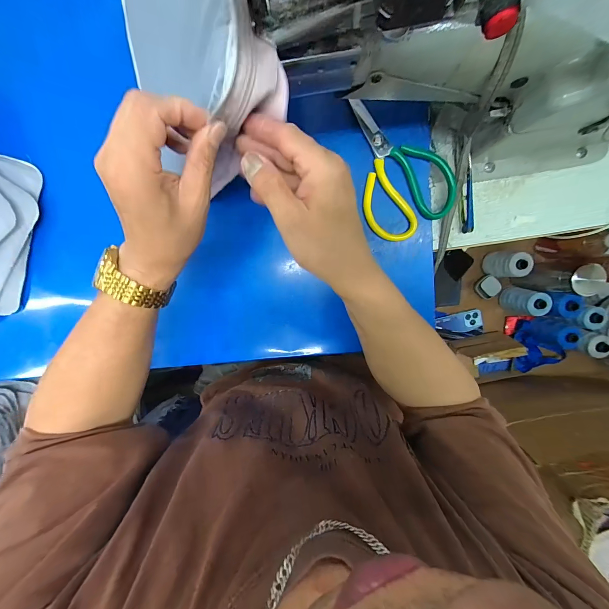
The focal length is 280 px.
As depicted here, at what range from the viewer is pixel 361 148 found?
364 millimetres

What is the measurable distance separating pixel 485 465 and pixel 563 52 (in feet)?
1.100

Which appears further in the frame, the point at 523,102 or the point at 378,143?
the point at 378,143

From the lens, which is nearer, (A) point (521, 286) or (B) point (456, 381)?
(B) point (456, 381)

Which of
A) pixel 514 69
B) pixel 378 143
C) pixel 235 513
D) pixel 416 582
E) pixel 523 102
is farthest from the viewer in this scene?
pixel 378 143

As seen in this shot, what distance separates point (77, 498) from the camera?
0.722ft

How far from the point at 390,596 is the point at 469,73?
338 millimetres

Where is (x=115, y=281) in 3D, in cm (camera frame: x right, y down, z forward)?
(-15.9, -1.9, 23.9)

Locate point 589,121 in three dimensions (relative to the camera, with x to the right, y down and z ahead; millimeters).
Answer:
(280, -180, 280)

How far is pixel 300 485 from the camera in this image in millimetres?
236

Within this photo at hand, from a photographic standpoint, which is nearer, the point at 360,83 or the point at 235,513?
the point at 235,513

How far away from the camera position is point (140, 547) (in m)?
0.189

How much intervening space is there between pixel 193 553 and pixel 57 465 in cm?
14.7

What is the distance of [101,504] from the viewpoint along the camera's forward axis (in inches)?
8.32

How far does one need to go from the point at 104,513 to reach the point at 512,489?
1.014ft

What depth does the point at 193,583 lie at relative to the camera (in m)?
0.167

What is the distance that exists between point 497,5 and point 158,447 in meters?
0.411

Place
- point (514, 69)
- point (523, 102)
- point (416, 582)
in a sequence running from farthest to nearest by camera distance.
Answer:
point (523, 102) > point (514, 69) > point (416, 582)

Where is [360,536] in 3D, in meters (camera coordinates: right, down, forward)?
(0.037, 0.153, 0.188)

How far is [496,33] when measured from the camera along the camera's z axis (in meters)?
0.152

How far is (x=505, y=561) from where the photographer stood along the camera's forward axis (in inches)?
6.92

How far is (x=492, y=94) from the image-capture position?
0.250m

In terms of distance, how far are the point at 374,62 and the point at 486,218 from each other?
0.263m
